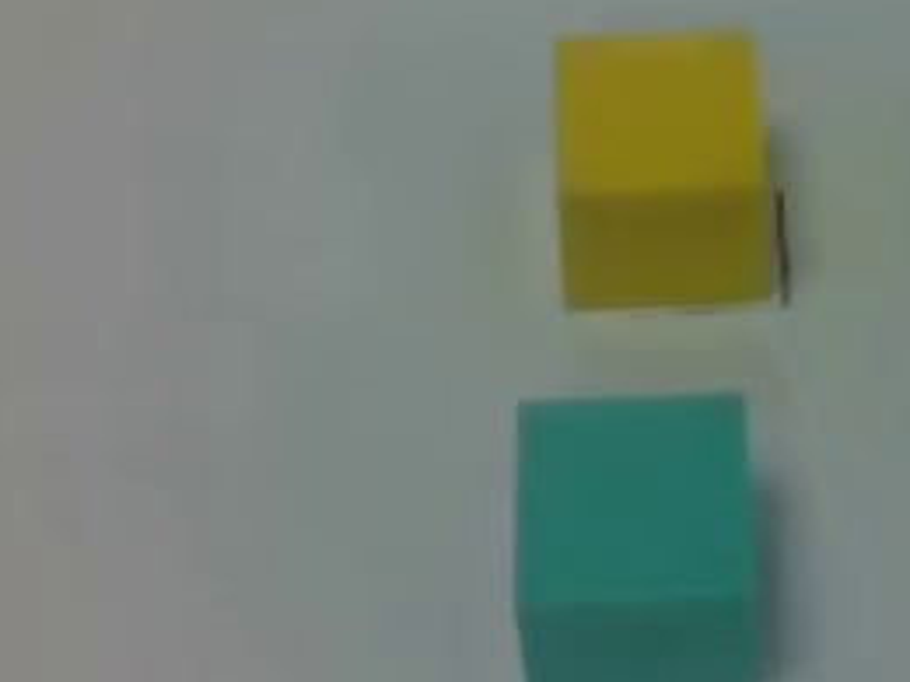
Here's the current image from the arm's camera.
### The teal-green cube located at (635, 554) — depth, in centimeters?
~35.6 centimeters.

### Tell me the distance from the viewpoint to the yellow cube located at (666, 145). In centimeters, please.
~40.9 centimeters.

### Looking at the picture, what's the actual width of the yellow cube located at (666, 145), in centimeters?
~4.0 centimeters.

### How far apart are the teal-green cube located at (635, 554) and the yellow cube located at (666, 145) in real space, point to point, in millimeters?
~89 millimeters.

